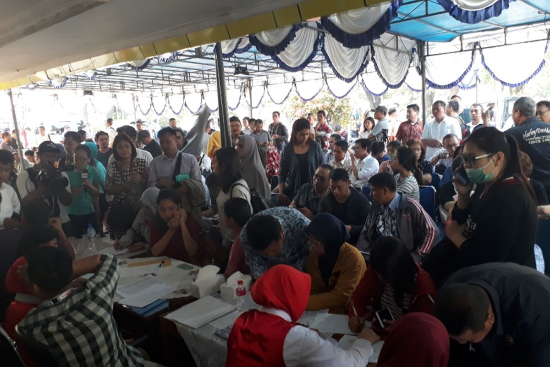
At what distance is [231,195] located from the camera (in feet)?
11.0

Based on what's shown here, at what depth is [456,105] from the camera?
265 inches

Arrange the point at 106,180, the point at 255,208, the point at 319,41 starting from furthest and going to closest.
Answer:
the point at 319,41
the point at 106,180
the point at 255,208

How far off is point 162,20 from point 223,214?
184cm

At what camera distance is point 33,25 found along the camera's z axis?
10.4 feet

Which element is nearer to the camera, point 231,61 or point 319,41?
point 319,41

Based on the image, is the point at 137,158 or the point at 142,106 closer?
the point at 137,158

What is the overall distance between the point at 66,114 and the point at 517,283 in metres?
24.4

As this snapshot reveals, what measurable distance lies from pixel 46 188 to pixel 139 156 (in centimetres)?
107

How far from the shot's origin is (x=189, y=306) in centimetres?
234

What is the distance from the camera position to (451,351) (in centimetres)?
173

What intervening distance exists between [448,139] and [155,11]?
14.3ft

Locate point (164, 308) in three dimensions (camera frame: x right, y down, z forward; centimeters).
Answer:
(-70, 79, 241)

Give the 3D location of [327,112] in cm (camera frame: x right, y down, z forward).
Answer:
(219, -294, 1569)

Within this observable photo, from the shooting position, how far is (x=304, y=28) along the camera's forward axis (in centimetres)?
631

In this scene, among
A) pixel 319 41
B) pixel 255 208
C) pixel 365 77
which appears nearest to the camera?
pixel 255 208

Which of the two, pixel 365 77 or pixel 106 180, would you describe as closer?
pixel 106 180

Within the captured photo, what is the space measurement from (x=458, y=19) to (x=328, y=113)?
477 inches

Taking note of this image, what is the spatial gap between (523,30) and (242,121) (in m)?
9.77

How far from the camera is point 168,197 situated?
321 centimetres

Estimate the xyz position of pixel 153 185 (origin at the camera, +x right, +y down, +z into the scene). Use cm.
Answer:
(-133, 2, 416)

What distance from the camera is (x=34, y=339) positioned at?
161 cm

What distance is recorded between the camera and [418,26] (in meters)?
8.36
